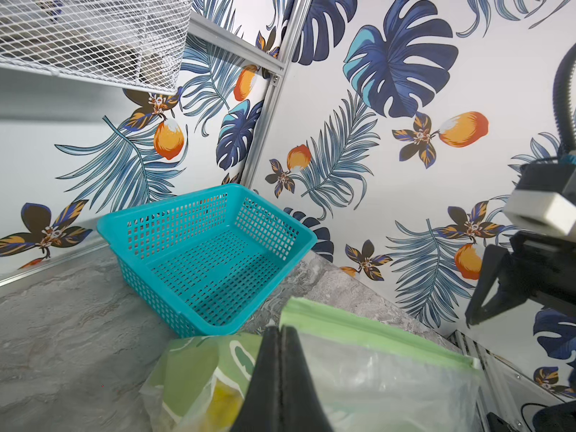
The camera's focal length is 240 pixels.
**Question:** How far from the camera would you say the point at [400, 102] is in cm?
**Answer:** 59.2 centimetres

**Question:** Report the depth value at the point at [540, 356]. (Unit: cm)
**Answer:** 60.5 centimetres

**Question:** What is the distance between the camera and the point at [567, 46] in cm?
**Answer:** 45.4 centimetres

**Question:** Nearer to camera: the point at [111, 414], or the point at [237, 99]?
**Answer:** the point at [111, 414]

